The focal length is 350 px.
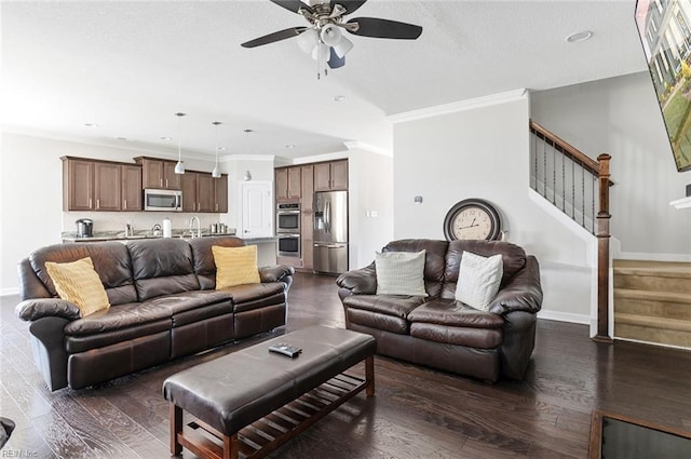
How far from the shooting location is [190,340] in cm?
303

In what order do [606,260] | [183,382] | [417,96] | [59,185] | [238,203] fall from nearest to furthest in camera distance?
[183,382], [606,260], [417,96], [59,185], [238,203]

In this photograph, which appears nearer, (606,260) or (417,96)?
(606,260)

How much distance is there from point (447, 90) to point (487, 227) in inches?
69.1

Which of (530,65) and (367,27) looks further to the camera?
(530,65)

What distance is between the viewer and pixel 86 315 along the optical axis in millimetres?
2682

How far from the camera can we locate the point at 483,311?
2.68 metres

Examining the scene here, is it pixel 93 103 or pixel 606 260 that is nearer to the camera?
pixel 606 260

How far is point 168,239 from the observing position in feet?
12.7

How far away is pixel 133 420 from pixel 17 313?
1.07m

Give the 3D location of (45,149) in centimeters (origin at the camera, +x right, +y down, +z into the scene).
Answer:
(-513, -137, 598)

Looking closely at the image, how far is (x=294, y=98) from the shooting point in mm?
4410

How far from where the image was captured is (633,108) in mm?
4578

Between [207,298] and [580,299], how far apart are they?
3982 mm

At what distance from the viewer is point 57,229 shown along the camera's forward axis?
6129mm

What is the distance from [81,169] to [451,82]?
20.4 ft

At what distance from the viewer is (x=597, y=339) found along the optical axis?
340 centimetres

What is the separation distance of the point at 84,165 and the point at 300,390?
253 inches

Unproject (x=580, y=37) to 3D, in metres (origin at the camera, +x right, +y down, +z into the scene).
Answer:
(1.99, -1.63, 2.96)

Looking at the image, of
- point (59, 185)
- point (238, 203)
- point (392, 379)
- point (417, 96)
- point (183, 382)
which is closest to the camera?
point (183, 382)

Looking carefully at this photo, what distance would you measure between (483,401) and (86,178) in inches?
275

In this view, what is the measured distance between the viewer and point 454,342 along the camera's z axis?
2.62m

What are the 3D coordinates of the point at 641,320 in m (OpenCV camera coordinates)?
(2.85, 0.87, 3.36)
